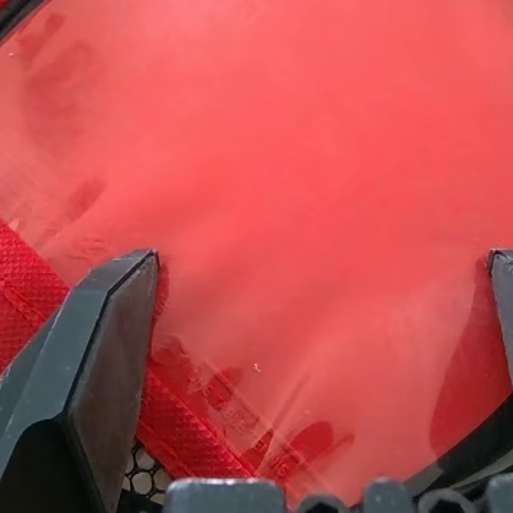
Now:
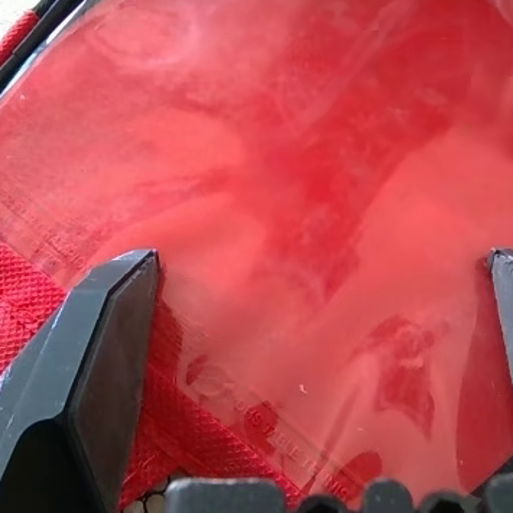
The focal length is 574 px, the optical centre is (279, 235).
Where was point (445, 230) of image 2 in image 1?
[419, 225]
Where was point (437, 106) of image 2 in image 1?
[426, 99]
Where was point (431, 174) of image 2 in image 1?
[412, 167]
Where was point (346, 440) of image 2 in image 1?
[296, 420]
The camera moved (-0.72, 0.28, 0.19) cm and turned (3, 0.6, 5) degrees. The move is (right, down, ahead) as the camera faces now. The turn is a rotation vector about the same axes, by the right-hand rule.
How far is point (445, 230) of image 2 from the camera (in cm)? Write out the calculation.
In image 1: (419, 225)
Lens distortion: small
Without the rotation = (419, 225) rotated by (-3, -0.6, -5) degrees = (413, 243)
Disparity in x = 413 − 445 = -32 px
Pixels from centre = 413 − 279 = 134 px
Depth = (focal length × move right − pixels from centre × move ahead) ÷ disparity = (574 × (-0.72) − 134 × 0.19) ÷ (-32) = (-413.28 − 25.46) ÷ (-32) = -438.74 ÷ (-32) = 13.7 cm
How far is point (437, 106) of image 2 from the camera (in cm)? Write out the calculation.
In image 1: (426, 99)
Lens distortion: small
Without the rotation = (426, 99) rotated by (-3, -0.6, -5) degrees = (407, 119)
Disparity in x = 407 − 437 = -30 px
Pixels from centre = 407 − 279 = 128 px
Depth = (focal length × move right − pixels from centre × move ahead) ÷ disparity = (574 × (-0.72) − 128 × 0.19) ÷ (-30) = (-413.28 − 24.32) ÷ (-30) = -437.6 ÷ (-30) = 14.6 cm
